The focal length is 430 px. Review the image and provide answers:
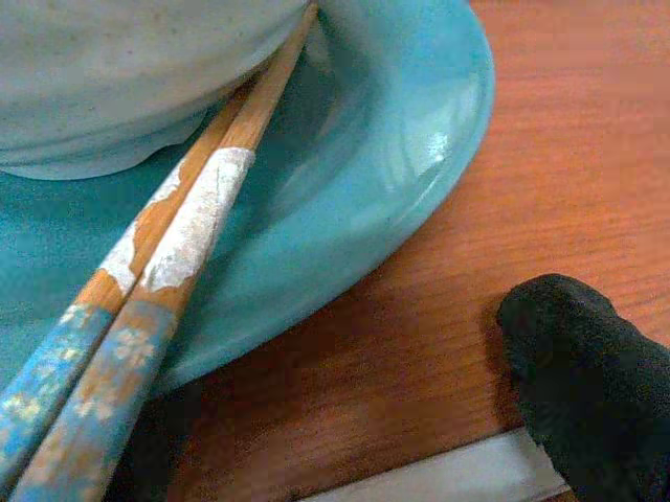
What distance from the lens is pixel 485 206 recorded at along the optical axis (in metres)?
0.137

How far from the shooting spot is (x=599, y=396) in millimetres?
67

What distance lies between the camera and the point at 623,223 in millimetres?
141

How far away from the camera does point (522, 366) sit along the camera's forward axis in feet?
0.284

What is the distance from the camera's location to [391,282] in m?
0.117

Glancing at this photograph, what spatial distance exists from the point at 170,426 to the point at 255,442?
0.031 m

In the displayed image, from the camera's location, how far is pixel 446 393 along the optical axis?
10.1 centimetres

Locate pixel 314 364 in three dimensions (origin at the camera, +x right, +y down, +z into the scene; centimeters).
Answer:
(-0.5, 2.8, 10.2)

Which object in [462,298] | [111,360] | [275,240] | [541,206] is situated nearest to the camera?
[111,360]

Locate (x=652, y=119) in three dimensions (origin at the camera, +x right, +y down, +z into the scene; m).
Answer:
(0.138, -0.056, 0.181)

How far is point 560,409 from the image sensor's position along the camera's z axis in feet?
0.245

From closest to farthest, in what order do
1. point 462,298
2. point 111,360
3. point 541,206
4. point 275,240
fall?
point 111,360, point 275,240, point 462,298, point 541,206

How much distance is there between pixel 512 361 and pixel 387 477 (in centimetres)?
3.6

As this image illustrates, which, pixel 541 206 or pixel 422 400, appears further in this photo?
pixel 541 206

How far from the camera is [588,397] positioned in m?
0.069

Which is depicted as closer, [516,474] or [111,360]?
[111,360]

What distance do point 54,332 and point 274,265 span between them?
0.035 metres

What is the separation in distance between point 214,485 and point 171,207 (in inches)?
2.28

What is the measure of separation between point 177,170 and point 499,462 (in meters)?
0.091

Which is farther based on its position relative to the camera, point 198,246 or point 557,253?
point 557,253

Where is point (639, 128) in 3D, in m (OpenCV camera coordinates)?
(0.129, -0.051, 0.176)

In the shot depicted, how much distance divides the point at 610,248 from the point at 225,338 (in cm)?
12.7

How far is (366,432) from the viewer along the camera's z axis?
0.094m
